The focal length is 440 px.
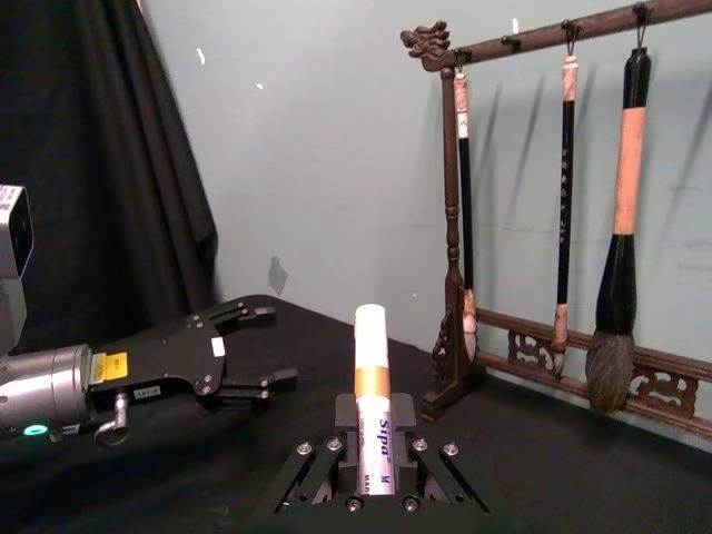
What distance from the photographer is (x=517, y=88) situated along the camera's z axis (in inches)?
15.49

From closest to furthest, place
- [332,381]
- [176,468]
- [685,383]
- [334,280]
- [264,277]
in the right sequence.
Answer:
1. [685,383]
2. [176,468]
3. [332,381]
4. [334,280]
5. [264,277]

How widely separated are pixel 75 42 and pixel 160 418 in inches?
29.50

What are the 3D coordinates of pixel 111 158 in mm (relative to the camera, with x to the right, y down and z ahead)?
(-483, -218, 869)

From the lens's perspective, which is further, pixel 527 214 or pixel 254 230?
pixel 254 230

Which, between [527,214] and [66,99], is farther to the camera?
[66,99]

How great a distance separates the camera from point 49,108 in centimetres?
79.9

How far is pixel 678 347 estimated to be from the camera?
13.92 inches

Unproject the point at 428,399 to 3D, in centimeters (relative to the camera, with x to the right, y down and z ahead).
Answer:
(7.5, 13.2, 43.5)

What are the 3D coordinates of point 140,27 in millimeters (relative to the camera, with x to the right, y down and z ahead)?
(-431, -488, 880)

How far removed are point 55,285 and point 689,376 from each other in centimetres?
96.6

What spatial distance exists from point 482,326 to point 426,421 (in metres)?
0.125

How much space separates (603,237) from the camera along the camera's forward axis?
375 millimetres

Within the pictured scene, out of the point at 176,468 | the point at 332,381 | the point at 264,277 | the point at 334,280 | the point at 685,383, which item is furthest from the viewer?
the point at 264,277

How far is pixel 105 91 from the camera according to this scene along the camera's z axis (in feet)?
2.765

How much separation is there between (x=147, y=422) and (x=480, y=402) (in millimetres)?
369

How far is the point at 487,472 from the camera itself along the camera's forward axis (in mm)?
367

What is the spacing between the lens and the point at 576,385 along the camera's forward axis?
36.4 centimetres

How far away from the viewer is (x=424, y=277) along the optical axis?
1.803 feet

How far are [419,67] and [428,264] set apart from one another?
224 millimetres

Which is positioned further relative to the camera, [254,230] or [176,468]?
[254,230]

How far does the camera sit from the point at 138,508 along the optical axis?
1.225 ft

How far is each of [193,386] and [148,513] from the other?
142 millimetres
